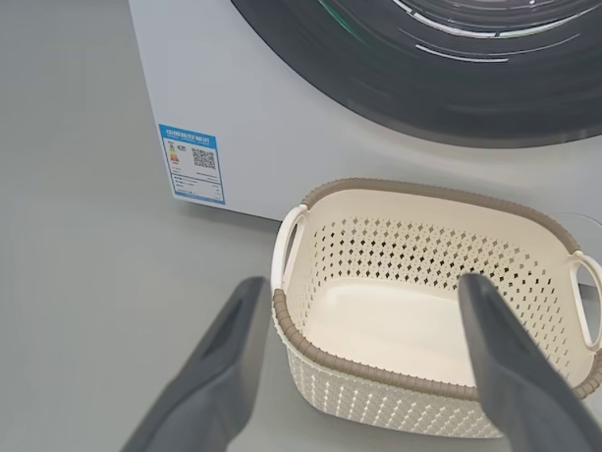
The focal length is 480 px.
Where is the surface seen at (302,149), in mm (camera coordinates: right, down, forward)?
(3, -67, 426)

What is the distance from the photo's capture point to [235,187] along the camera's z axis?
1.593 ft

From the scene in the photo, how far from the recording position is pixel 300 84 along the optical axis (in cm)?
37.6

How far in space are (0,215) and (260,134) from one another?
292mm

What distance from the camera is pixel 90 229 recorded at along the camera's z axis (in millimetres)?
514

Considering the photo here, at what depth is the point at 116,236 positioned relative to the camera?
510 mm

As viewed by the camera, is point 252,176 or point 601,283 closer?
point 601,283

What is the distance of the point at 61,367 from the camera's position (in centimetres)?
42.2

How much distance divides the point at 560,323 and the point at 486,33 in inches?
10.16

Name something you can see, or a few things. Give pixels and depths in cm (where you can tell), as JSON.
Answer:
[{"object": "cream basket", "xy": [365, 367]}, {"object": "washing machine", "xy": [277, 127], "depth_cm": 41.5}, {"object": "blue label", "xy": [191, 162], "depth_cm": 47.6}]

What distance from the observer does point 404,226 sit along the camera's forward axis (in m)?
0.433

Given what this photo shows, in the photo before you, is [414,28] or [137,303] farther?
[137,303]

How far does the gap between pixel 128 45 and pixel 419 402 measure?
647mm

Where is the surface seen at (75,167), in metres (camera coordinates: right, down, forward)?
(-0.250, -0.066, 0.565)

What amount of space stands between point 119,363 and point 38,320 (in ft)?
0.279

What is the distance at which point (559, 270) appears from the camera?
405 millimetres

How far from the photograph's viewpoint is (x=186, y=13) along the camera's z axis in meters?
0.359
